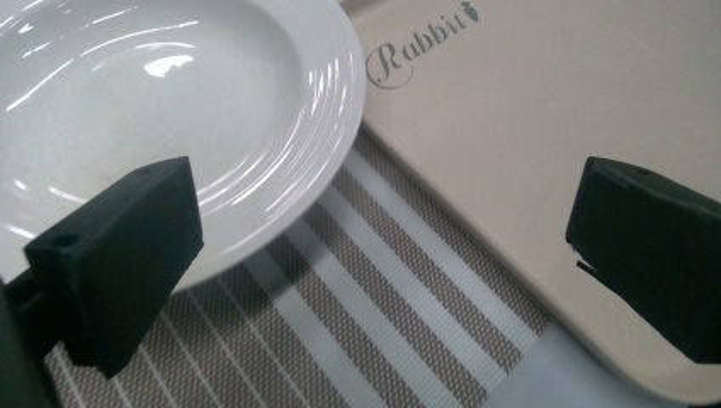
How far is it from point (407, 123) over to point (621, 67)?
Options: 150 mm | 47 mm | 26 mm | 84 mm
150 mm
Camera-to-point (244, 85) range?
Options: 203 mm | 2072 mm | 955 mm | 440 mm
203 mm
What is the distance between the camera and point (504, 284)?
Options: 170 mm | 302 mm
170 mm
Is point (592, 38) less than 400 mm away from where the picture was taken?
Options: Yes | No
Yes
